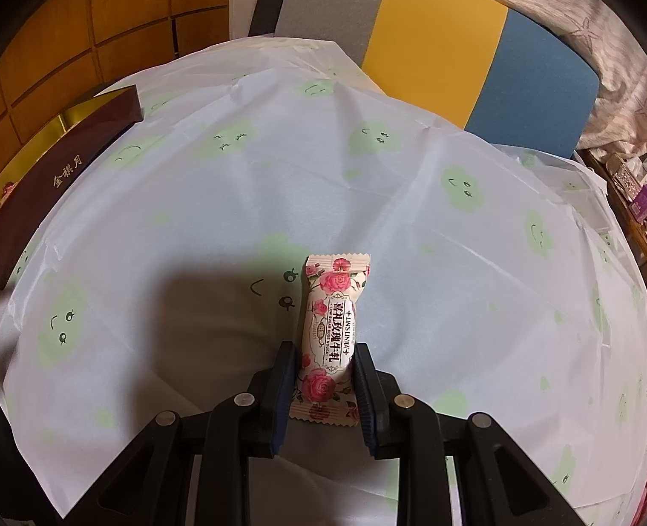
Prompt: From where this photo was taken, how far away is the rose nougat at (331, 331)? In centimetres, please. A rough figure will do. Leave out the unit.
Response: 11

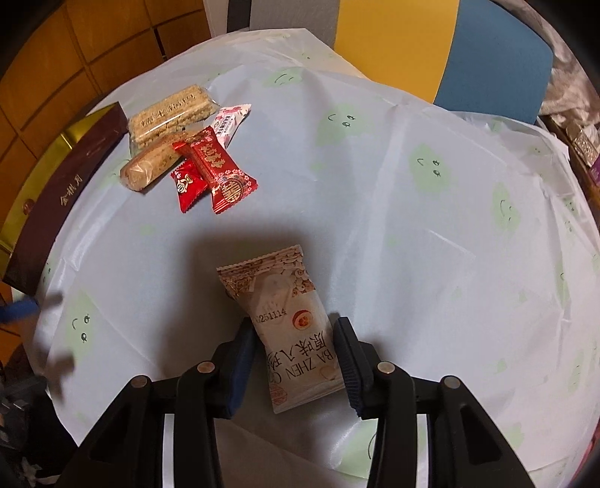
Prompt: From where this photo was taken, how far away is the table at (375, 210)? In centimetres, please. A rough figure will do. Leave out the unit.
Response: 15

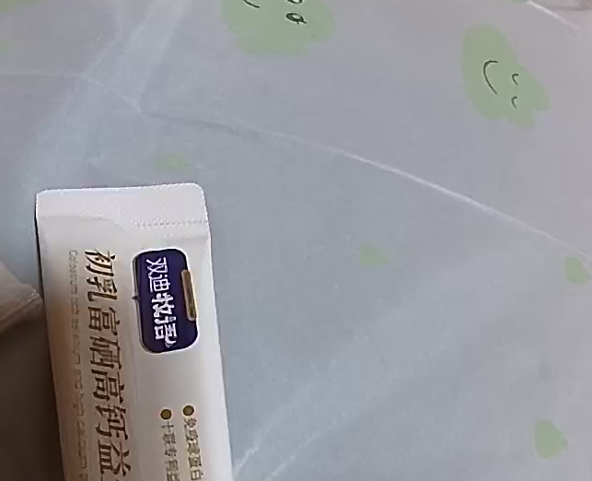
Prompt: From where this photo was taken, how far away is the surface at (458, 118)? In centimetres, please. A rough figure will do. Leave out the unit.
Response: 20

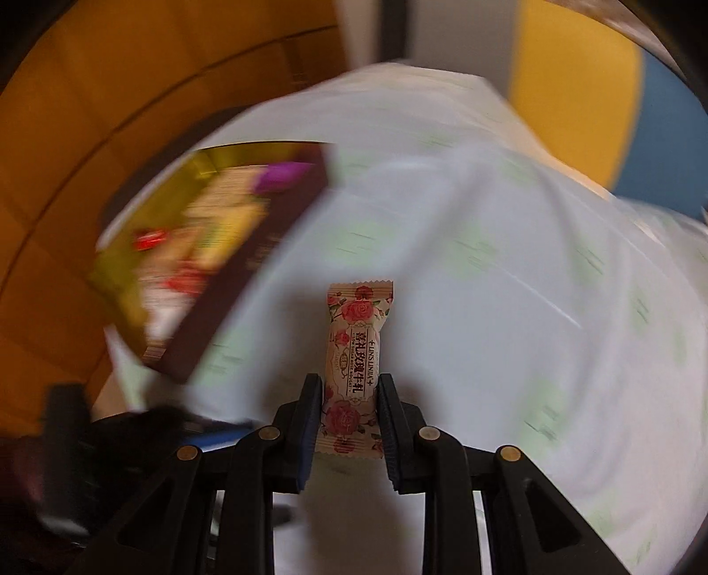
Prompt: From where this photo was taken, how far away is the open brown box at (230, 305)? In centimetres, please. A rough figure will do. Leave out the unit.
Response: 22

